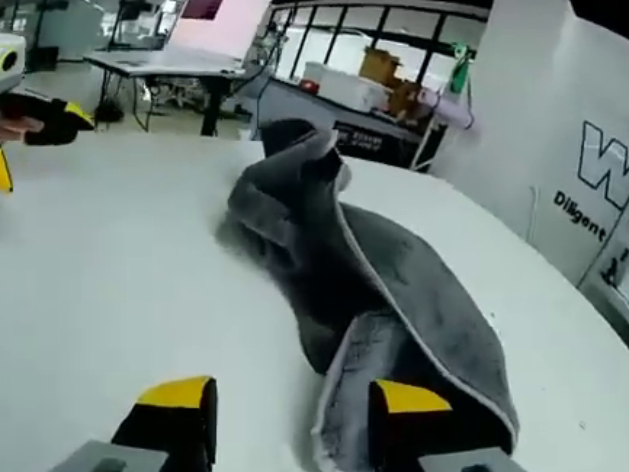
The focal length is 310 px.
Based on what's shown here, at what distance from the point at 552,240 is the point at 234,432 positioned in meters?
2.574

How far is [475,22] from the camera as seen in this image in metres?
2.547

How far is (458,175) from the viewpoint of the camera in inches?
92.39

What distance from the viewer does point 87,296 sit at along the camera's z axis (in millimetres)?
171

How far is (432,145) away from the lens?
2450 millimetres

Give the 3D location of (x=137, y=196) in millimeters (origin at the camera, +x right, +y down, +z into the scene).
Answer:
(-194, -44, 297)

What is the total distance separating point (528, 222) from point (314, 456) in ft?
8.375

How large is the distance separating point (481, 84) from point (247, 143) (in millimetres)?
2397

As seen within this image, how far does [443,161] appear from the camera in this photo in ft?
7.943

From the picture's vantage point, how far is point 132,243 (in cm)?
23.5

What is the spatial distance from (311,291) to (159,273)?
0.406ft

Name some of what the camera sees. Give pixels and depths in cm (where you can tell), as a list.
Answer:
- table (74, 298): 16.4 cm
- towel (365, 269)
- monitor (220, 15): 52.9 cm

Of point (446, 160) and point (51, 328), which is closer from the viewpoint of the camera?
point (51, 328)

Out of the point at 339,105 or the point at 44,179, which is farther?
the point at 339,105

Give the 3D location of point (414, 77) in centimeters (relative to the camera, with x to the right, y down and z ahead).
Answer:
(127.9, -196.5, 333.3)

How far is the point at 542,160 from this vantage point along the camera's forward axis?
1857mm

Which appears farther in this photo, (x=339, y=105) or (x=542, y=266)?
(x=339, y=105)

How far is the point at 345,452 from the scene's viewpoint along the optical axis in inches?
5.38
